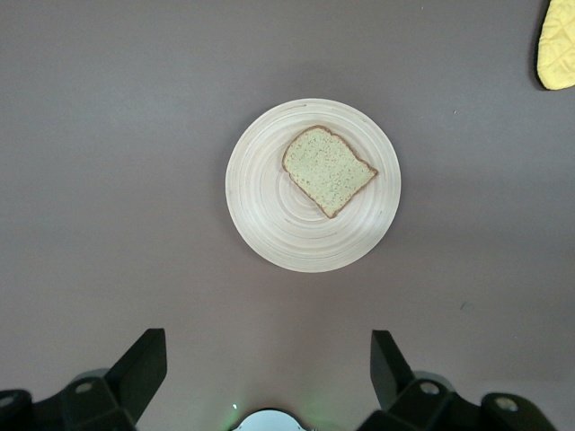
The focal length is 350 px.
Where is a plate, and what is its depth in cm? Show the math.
Position in the image: (278, 220)
Endpoints: (225, 185), (400, 185)
Size in the image = 400 - 225 = 175 px
Physical size: about 29.9 cm
Depth = focal length * physical size / size in the image = 350 * 29.9 / 175 = 59.8 cm
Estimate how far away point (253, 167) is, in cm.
60.6
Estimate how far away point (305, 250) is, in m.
0.639
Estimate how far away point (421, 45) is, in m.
0.590
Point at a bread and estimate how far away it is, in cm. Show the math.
Position in the image: (320, 162)
Endpoints: (296, 137), (353, 195)
Size in the image = sqrt((353 - 296)^2 + (195 - 137)^2) = 81 px
Physical size: about 14.1 cm
Depth = focal length * physical size / size in the image = 350 * 14.1 / 81 = 60.9 cm
